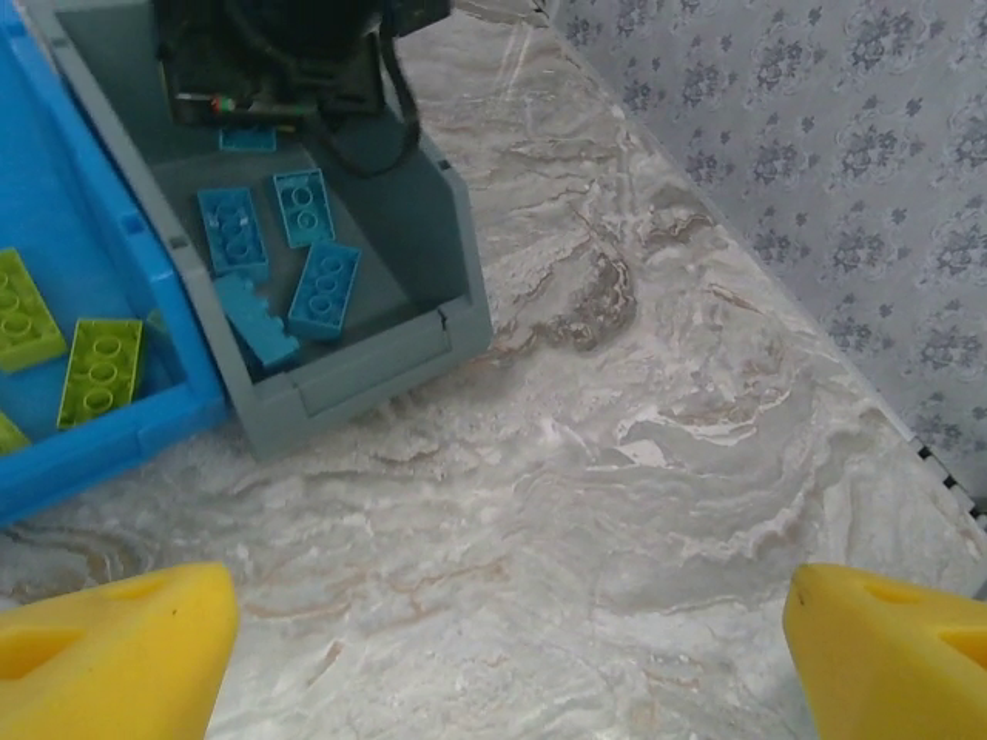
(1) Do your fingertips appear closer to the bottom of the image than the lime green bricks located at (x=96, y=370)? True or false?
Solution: True.
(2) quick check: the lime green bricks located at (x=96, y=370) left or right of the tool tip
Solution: Left.
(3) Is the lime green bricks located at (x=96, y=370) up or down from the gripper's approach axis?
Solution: Down.
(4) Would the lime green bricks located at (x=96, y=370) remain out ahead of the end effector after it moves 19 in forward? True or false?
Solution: False.
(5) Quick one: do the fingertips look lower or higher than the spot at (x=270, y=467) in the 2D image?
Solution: Lower.
